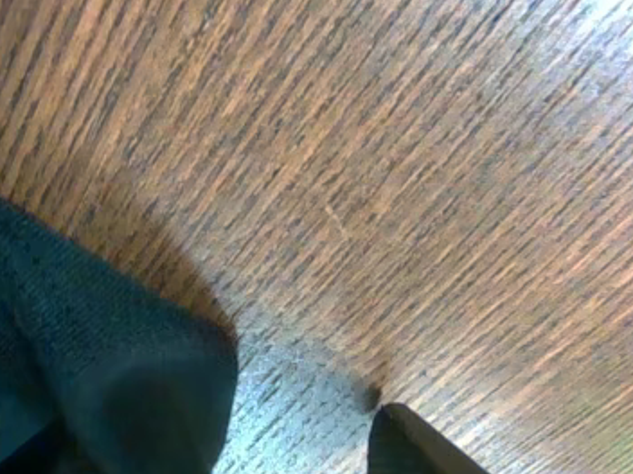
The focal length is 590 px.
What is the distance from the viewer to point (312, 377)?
94 mm

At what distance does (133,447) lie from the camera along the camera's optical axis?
0.089 metres

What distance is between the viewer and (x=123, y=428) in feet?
0.284

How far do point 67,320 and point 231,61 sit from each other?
0.138 feet

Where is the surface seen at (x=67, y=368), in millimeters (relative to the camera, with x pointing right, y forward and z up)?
(-36, 80, -19)

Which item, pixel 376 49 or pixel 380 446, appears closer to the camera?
pixel 376 49

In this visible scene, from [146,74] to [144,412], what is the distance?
0.051 m

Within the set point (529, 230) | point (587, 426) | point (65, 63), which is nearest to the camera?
point (65, 63)

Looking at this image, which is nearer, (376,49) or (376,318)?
(376,49)

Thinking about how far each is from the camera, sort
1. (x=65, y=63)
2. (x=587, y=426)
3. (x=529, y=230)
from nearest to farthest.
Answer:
1. (x=65, y=63)
2. (x=529, y=230)
3. (x=587, y=426)

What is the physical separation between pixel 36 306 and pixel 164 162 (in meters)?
0.028

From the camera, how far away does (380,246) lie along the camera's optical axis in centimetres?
8.1

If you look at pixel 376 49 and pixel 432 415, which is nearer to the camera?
pixel 376 49

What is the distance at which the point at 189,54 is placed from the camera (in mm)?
63

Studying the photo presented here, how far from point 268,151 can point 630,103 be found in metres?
0.044

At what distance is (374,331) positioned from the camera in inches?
3.55

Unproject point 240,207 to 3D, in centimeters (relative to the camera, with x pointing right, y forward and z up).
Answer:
(-1.0, 7.5, 0.4)

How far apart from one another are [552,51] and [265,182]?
0.119ft

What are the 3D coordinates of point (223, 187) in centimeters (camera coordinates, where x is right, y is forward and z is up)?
(-1.2, 7.3, 0.6)

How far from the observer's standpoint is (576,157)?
78mm

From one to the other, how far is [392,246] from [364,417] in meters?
0.035

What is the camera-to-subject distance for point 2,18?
5.8cm

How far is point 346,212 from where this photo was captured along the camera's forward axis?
0.077 meters
